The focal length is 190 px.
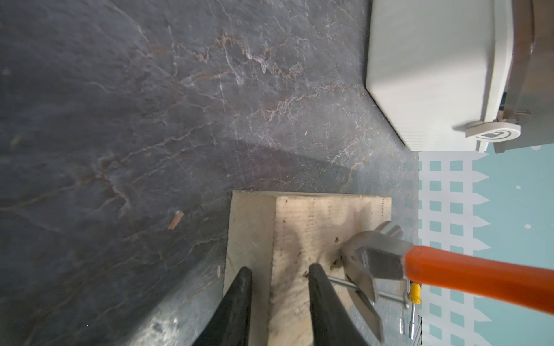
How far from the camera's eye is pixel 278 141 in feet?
0.488

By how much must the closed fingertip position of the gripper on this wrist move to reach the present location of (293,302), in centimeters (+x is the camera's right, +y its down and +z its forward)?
(0.7, 1.4, 0.4)

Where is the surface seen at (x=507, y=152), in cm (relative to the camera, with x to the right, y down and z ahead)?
(61.8, -3.9, 52.3)

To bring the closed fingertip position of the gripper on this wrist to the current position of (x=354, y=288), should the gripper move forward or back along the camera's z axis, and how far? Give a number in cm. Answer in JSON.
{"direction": "forward", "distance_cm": 2.2}

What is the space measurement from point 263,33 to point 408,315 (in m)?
0.650

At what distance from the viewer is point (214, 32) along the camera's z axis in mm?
110

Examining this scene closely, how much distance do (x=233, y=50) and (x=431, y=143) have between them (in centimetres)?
44.0

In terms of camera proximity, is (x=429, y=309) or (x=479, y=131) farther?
(x=429, y=309)

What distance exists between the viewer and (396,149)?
41.2cm

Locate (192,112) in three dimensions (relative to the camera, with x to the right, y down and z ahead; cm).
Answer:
(-4.5, -2.7, 10.1)

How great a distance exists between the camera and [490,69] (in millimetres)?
190

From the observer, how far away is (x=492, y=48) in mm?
183

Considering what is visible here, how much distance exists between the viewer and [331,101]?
20.9 centimetres

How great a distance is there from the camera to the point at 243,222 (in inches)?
4.23

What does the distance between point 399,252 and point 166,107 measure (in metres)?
0.151

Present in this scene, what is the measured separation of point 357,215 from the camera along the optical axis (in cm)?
15.9

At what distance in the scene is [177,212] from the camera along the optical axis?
0.095m

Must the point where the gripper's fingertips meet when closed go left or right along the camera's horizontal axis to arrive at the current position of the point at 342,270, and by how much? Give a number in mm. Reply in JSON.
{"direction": "right", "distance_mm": 45}

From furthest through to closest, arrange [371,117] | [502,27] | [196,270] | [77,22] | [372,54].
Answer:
1. [371,117]
2. [372,54]
3. [502,27]
4. [196,270]
5. [77,22]

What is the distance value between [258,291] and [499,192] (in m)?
0.749

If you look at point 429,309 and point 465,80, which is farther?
point 429,309

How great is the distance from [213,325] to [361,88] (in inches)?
11.47

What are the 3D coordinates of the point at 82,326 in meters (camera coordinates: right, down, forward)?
(-0.073, 0.055, 0.072)

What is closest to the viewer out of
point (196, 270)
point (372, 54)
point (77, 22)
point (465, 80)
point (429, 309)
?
point (77, 22)

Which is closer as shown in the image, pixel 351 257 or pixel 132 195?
pixel 132 195

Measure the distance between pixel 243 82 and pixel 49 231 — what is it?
0.355ft

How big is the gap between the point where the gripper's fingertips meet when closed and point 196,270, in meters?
0.044
